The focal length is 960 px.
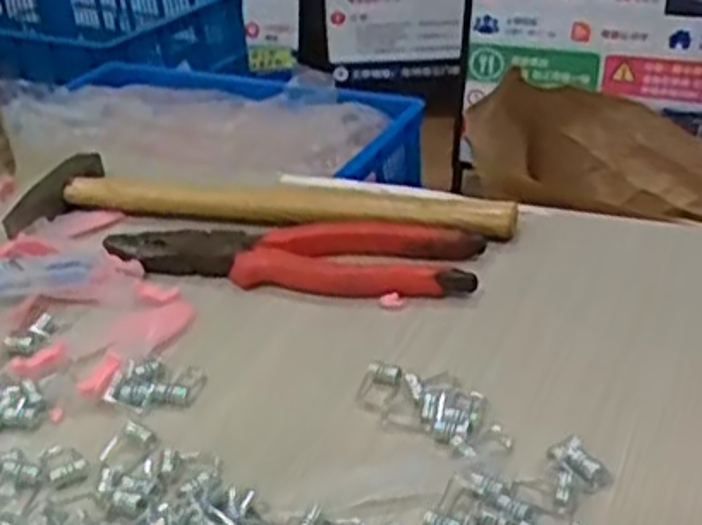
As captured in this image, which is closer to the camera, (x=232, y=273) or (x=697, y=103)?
(x=232, y=273)

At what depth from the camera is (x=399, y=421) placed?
370 millimetres

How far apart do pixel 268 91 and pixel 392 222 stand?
126.6 cm

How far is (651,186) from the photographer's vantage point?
3.546 ft

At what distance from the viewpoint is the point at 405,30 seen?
254.2 centimetres

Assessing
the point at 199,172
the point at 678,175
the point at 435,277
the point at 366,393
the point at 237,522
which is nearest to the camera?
the point at 237,522

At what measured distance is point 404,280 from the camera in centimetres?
44.1

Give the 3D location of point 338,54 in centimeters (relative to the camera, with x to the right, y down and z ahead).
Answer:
(-3.3, -59.0, 275.9)

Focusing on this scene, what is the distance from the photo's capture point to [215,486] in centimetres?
34.0

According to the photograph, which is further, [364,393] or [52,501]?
[364,393]

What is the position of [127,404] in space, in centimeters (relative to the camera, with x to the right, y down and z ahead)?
(-9.1, 5.8, 39.9)

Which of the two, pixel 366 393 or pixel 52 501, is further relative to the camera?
pixel 366 393

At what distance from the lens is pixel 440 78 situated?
8.432 feet

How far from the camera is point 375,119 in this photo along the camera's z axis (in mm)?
1556

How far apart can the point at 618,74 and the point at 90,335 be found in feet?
5.50

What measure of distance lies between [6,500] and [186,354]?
0.10 m

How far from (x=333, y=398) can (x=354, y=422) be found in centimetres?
1.8

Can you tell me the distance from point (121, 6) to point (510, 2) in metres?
1.15

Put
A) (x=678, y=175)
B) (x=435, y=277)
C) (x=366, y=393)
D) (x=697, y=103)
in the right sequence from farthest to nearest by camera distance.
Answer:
(x=697, y=103) → (x=678, y=175) → (x=435, y=277) → (x=366, y=393)

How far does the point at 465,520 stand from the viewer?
1.053 ft

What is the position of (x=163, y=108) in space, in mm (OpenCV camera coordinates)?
(-333, -273, 1750)

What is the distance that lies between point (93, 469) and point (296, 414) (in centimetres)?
7.9

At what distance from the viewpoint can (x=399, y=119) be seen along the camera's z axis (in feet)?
5.09
